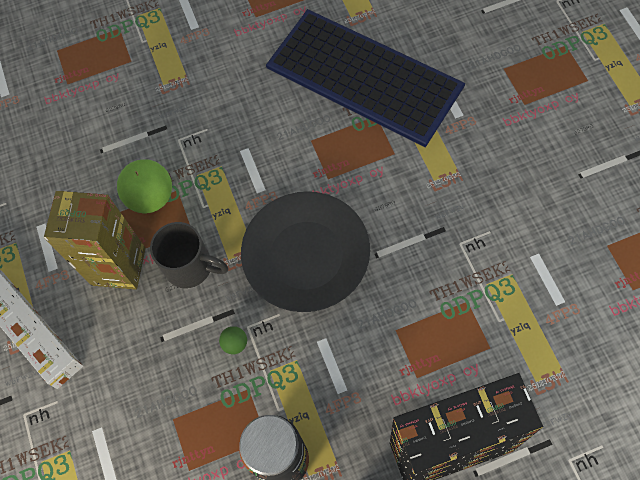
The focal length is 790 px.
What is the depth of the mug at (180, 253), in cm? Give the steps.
Physical size ≈ 9.8 cm
Edge pixels: (159, 229), (203, 279)
Size in the image = √((203 − 159)² + (279 − 229)²) = 67 px
Distance from the camera = focal length × physical size ÷ size in the image = 790 × 9.8 ÷ 67 = 115.6 cm
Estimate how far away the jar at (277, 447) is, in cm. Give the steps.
Physical size ≈ 8.5 cm
Edge pixels: (239, 447), (306, 447)
Size in the image = 306 − 239 = 67 px
Distance from the camera = focal length × physical size ÷ size in the image = 790 × 8.5 ÷ 67 = 100.2 cm
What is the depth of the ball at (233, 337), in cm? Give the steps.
Physical size ≈ 3.8 cm
Edge pixels: (233, 326), (233, 353)
Size in the image = 353 − 326 = 27 px
Distance from the camera = focal length × physical size ÷ size in the image = 790 × 3.8 ÷ 27 = 111.2 cm
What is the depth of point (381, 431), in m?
1.088
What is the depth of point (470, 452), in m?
0.872
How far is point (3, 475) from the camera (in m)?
1.095
